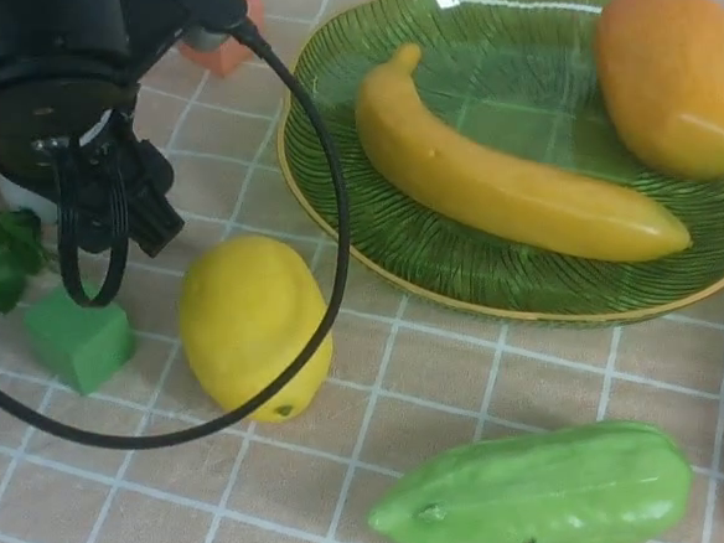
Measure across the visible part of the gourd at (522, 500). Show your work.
Real span ≈ 12.5 cm
Edges: (370, 526), (690, 472)
Span in pixels = √((690 − 370)² + (526 − 472)²) = 325 px
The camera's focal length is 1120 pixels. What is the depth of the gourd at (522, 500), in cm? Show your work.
Distance = focal length × real span ÷ span in pixels = 1120 × 12.5 ÷ 325 = 43.1 cm
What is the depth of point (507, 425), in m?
0.499
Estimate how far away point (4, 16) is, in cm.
31.9
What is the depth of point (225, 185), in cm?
59.5
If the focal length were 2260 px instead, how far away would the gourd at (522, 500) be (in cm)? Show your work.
Distance = focal length × real span ÷ span in pixels = 2260 × 12.5 ÷ 325 = 86.9 cm
